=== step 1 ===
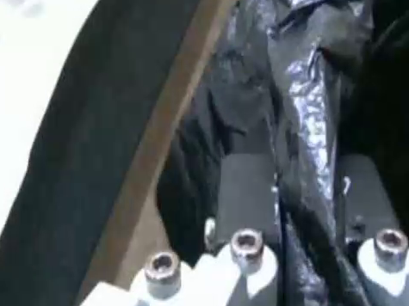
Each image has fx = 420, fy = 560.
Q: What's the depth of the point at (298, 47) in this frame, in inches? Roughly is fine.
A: 4 in.
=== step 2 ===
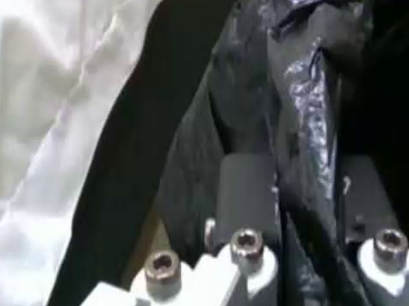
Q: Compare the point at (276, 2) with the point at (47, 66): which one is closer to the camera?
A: The point at (276, 2).
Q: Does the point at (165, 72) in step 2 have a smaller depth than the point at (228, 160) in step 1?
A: Nope.
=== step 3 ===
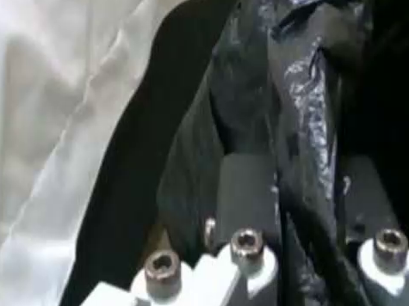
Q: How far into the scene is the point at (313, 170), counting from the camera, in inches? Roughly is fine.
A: 4 in.
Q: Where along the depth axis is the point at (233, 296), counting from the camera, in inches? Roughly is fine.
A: 3 in.
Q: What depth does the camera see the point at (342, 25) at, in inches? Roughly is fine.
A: 4 in.
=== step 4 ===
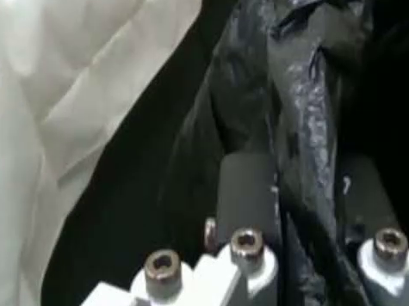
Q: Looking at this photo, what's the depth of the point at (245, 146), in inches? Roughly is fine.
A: 5 in.
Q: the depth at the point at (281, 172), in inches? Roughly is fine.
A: 4 in.
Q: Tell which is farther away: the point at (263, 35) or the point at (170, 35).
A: The point at (170, 35).
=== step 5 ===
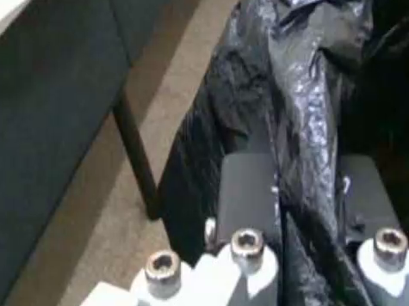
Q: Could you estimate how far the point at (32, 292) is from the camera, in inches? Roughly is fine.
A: 23 in.
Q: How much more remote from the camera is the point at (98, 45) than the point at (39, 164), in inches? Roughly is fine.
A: 3 in.
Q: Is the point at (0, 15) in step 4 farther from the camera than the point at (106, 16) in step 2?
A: Nope.
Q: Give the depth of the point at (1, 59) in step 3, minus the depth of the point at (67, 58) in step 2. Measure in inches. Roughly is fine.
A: -2 in.
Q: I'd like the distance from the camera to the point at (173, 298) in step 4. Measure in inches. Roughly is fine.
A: 4 in.
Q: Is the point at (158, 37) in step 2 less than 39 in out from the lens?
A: Yep.
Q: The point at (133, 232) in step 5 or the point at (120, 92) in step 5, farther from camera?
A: The point at (133, 232) in step 5.
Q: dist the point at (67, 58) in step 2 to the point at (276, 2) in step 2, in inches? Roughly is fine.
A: 6 in.
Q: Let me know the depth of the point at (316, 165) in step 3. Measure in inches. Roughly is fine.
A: 4 in.
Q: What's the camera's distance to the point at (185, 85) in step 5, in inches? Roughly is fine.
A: 33 in.
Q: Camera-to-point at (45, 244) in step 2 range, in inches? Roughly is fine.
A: 9 in.
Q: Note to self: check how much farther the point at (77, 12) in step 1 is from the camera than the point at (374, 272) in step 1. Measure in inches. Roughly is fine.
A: 6 in.
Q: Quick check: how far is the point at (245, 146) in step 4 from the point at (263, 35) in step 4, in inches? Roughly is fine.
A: 1 in.
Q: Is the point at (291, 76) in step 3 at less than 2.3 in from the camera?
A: Nope.
